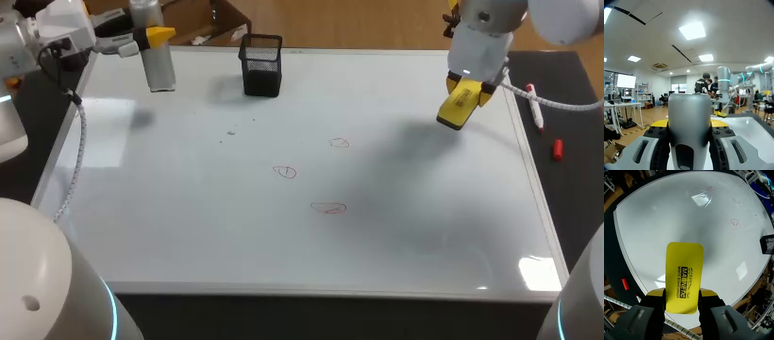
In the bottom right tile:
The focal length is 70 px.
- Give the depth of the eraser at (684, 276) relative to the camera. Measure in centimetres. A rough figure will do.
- Approximately 9 cm.
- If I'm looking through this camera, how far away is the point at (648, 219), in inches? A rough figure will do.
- Approximately 7 in.
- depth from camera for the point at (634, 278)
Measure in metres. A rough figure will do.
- Approximately 0.16 m.
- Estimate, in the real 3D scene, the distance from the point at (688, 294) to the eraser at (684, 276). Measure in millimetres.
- Approximately 25 mm.
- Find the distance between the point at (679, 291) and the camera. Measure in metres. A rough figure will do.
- Approximately 0.08 m.
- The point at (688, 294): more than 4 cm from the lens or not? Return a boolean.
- True
